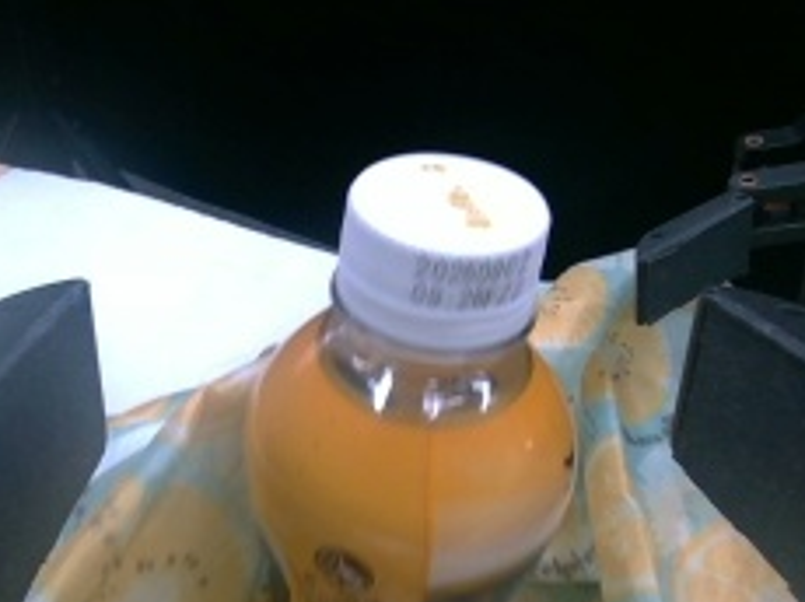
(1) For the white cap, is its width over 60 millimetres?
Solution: No.
